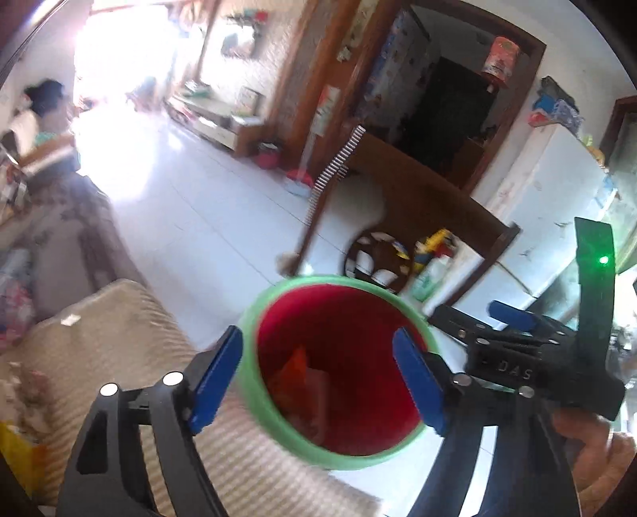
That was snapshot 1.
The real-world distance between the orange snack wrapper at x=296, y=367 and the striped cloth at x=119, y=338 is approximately 0.267 metres.
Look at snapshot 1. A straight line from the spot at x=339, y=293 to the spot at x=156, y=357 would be 0.250 metres long.
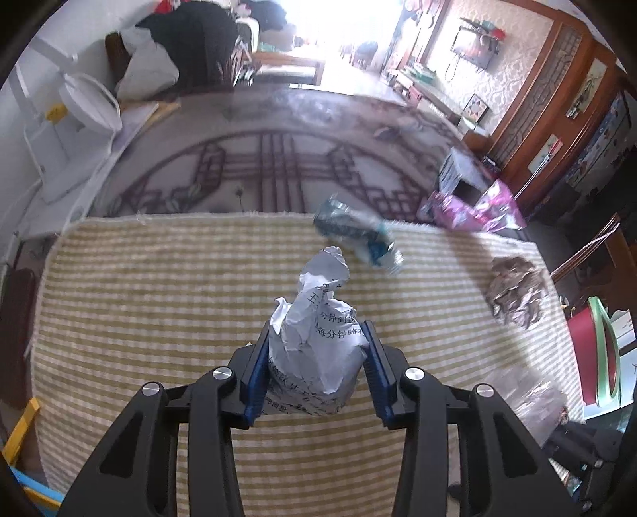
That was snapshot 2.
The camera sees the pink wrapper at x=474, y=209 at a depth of 0.244 metres.
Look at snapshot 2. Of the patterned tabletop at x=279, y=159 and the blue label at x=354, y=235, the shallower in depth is the blue label.
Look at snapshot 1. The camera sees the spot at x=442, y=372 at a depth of 0.082 metres.
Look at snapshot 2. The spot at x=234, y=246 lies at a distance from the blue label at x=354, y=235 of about 0.105 metres.
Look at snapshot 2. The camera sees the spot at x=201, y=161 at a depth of 0.259 metres.
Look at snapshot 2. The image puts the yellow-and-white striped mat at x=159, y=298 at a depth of 0.169 metres.
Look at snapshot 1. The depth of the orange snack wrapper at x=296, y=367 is 0.369 metres.
